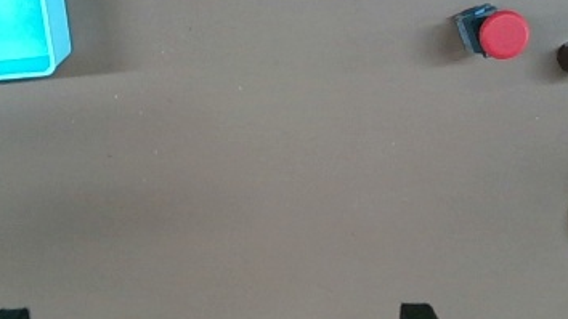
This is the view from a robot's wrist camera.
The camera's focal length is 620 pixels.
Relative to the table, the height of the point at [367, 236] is 0.00m.
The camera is 0.56m above the table.
